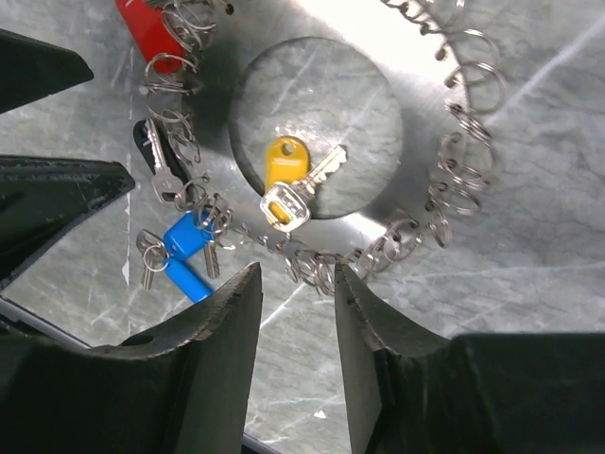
[request] From the camera's view, to catch the yellow key at x=288, y=160 before it topples sideways into the red key at x=152, y=37, put the support on its right or left side? Format: JSON
[reply] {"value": "left"}
[request] If the photo were rotated 90 degrees counterclockwise, would the red key at x=152, y=37 appear above or below the yellow key at x=288, y=160? Format: JSON
[reply] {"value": "below"}
